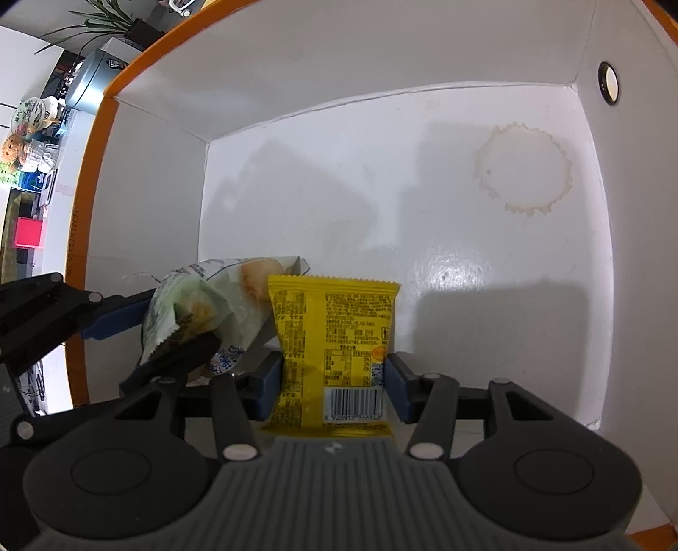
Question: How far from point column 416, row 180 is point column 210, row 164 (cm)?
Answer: Approx. 17.3 centimetres.

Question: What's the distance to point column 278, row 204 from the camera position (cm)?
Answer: Approx. 21.4 centimetres.

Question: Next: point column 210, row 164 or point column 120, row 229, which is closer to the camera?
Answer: Point column 120, row 229.

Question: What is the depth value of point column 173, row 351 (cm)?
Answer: Approx. 11.8 centimetres.

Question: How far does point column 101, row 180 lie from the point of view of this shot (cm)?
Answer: Approx. 15.6 centimetres.

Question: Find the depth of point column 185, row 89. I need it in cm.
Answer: Approx. 16.4 centimetres.

